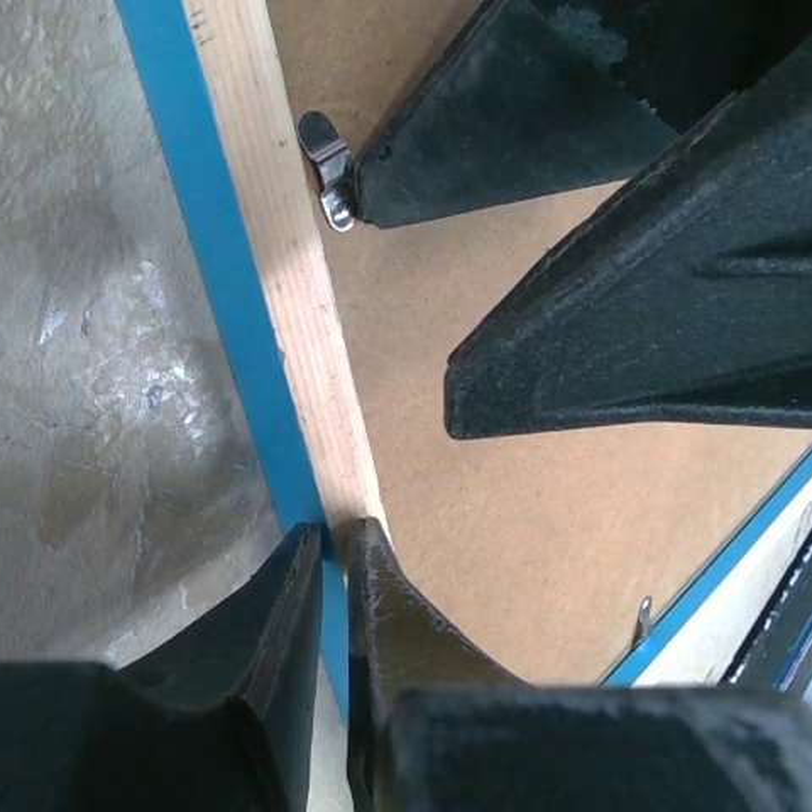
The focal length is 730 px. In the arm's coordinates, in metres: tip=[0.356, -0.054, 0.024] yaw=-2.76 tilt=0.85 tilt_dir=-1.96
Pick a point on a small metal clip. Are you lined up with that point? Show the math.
Small metal clip: at (322, 144)
Spot straight below the gripper: (295, 511)
Gap right in the image ≈ 0.003 m
Gap up in the image ≈ 0.075 m
Image right, in the arm's axes = (cos(yaw), sin(yaw)) = (cos(-2.76), sin(-2.76)) = (-0.928, -0.372)
Image up, in the arm's axes = (-sin(yaw), cos(yaw)) = (0.372, -0.928)
Move = gap right × image right + gap up × image up = 0.003 × (-0.928, -0.372) + 0.075 × (0.372, -0.928) = (0.025, -0.071) m
Target = tip + move = (0.356, -0.054) + (0.025, -0.071) = (0.381, -0.125) m
Length of the move = √(0.025² + (-0.071)²) = 0.075 m
Lined up (within 0.02 m)? 0.075 ≥ 0.02, so no
